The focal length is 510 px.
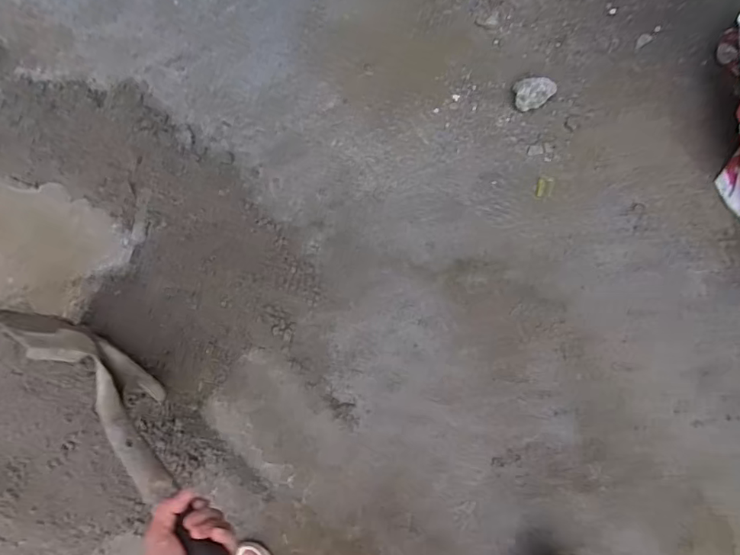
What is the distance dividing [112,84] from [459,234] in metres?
0.748

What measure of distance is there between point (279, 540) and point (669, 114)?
3.597 feet

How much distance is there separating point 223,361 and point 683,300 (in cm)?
87.2

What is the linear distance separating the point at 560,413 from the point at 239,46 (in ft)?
3.097

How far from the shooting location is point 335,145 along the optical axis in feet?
3.302

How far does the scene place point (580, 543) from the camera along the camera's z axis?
908 mm

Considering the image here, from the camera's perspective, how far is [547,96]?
3.234 ft

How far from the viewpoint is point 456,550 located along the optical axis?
903 mm

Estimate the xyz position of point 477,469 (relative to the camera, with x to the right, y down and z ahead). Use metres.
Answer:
(0.194, 0.348, 0.923)

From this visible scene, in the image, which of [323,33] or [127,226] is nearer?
[127,226]

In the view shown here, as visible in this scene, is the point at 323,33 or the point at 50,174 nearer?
the point at 50,174

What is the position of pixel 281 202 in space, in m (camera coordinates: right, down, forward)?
(-0.173, -0.146, 0.990)

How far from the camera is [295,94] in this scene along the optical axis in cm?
101.4

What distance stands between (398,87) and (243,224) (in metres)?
0.411

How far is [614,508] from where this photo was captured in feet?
3.024

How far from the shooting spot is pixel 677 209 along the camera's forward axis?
974 mm

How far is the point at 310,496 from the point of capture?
0.935 meters

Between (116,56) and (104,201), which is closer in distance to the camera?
(104,201)

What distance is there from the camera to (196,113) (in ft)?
3.292

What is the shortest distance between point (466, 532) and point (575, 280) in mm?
503

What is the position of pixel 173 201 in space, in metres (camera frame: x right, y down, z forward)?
(-0.360, -0.139, 0.932)
